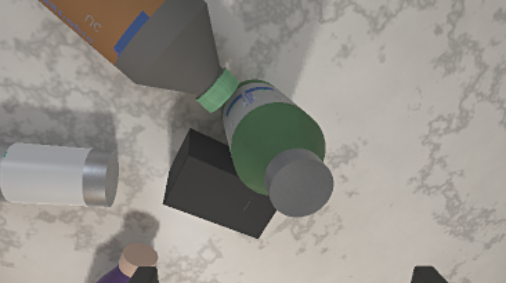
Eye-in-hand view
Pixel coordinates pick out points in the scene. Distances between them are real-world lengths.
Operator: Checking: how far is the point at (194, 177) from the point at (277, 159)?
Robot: 0.088 metres
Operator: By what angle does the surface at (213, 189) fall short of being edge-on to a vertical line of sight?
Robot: 90 deg
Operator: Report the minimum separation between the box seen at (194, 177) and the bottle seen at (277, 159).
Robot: 0.008 metres
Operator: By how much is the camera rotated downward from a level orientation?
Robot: 68 deg
